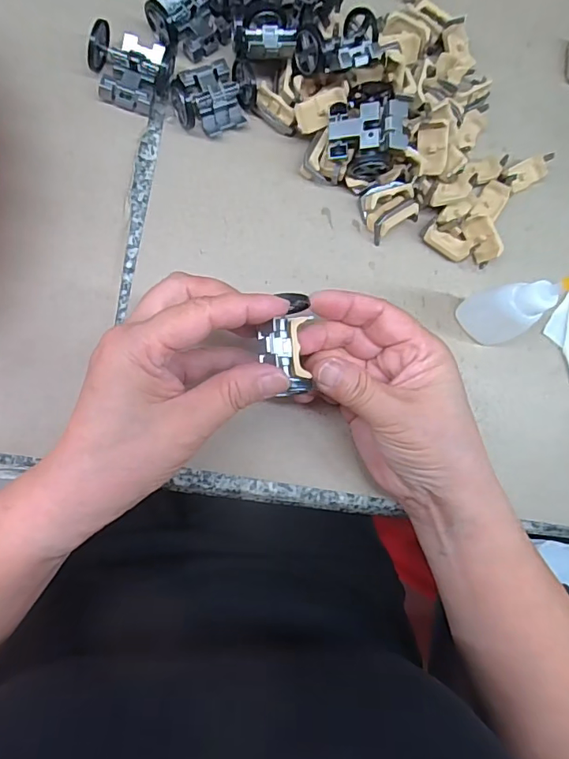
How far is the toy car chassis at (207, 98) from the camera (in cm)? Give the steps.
Edge pixels: (169, 96), (255, 96)
True size ≈ 5.4 cm
Size in pixels = 255 - 169 = 86 px
Focal length ≈ 490 px
Depth = focal length * true size / size in pixels = 490 * 5.4 / 86 = 30.8 cm
